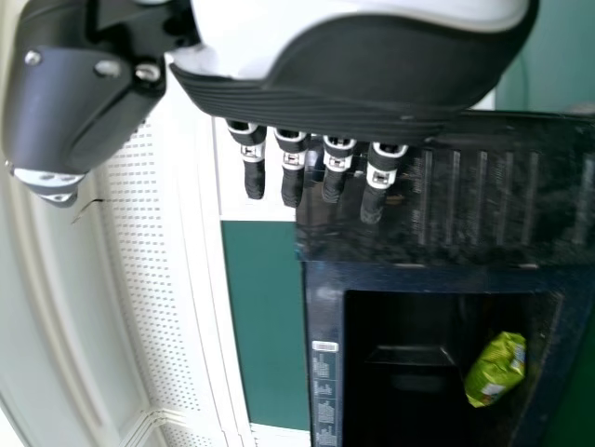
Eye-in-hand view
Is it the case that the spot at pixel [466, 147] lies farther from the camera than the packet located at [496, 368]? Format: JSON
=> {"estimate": false}
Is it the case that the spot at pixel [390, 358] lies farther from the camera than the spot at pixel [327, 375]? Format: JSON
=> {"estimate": true}
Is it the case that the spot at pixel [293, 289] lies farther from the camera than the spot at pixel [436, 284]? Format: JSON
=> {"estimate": true}
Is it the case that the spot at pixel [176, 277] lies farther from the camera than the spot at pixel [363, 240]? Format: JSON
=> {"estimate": true}
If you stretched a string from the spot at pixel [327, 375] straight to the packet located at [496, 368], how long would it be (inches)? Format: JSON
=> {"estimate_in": 6.4}
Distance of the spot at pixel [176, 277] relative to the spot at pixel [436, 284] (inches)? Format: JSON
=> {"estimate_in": 27.6}
